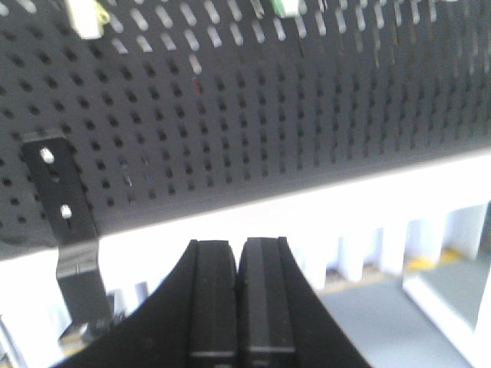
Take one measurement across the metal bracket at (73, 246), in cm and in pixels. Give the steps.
Real span ~ 14.5 cm
Edge pixels: (44, 138), (94, 320)
Span in the image = sqrt((94 - 44)**2 + (320 - 138)**2) = 189 px
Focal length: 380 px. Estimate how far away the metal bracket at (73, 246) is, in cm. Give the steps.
Distance from the camera = focal length * real span / span in the image = 380 * 14.5 / 189 = 29.2 cm
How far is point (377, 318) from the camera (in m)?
1.245
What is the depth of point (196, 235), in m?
0.313
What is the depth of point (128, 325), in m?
0.071
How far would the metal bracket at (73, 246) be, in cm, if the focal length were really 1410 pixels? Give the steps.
Distance from the camera = focal length * real span / span in the image = 1410 * 14.5 / 189 = 108.2 cm
